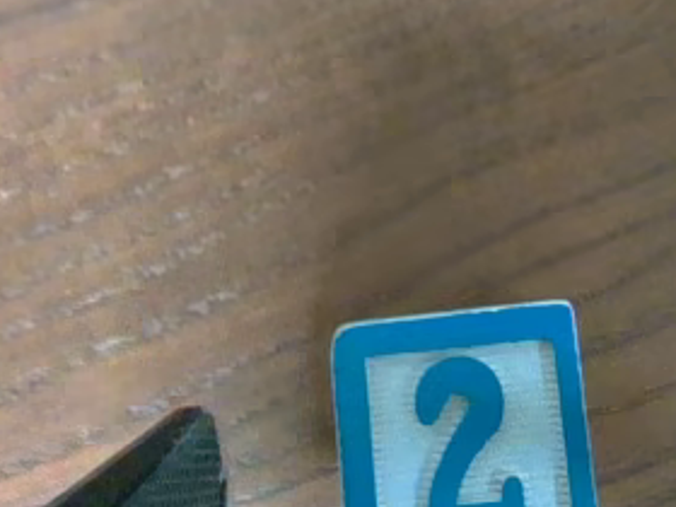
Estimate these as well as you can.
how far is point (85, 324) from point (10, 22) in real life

around 0.05 m

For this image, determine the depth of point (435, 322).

around 0.09 m

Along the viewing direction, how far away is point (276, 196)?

around 0.13 m

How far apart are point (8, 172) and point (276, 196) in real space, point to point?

around 0.05 m

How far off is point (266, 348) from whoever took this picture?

around 0.13 m

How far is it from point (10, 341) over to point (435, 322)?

around 0.08 m

